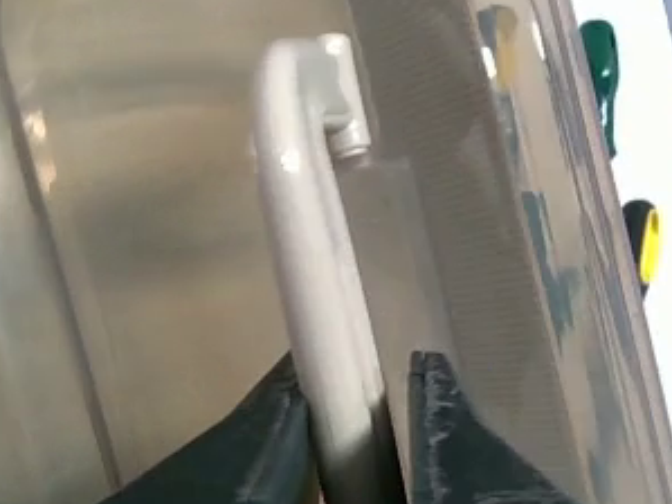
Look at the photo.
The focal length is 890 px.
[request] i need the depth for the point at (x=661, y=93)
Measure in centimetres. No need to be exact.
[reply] around 69 centimetres
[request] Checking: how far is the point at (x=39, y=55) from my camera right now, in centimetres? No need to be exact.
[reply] around 20 centimetres
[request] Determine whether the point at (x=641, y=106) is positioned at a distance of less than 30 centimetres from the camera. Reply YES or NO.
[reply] NO
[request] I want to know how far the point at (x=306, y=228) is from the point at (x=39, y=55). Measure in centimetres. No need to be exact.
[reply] around 12 centimetres
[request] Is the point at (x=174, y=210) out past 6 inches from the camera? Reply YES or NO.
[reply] YES
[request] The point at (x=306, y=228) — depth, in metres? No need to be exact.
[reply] around 0.12 metres
